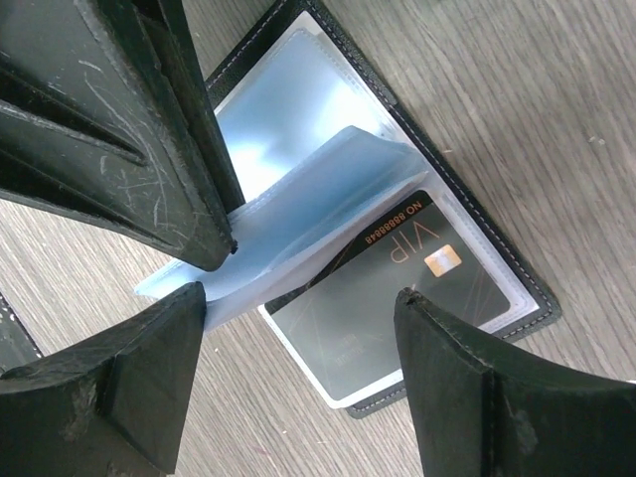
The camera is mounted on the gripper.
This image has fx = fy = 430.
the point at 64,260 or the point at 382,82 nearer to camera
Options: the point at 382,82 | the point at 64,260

the point at 382,82

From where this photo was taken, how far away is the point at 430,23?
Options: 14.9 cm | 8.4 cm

14.9 cm

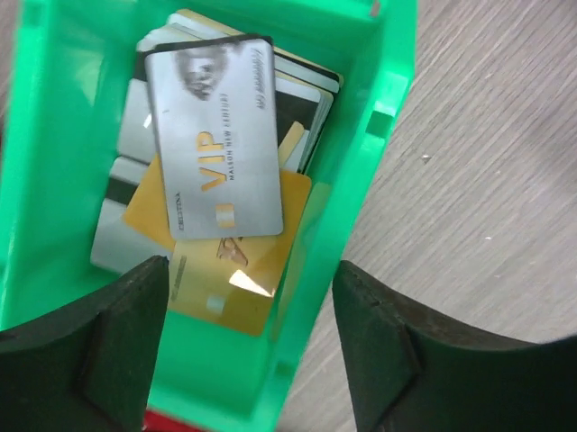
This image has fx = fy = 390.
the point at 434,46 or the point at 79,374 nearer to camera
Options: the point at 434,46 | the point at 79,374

the point at 79,374

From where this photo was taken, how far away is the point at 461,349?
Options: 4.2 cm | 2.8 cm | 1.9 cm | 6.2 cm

6.2 cm

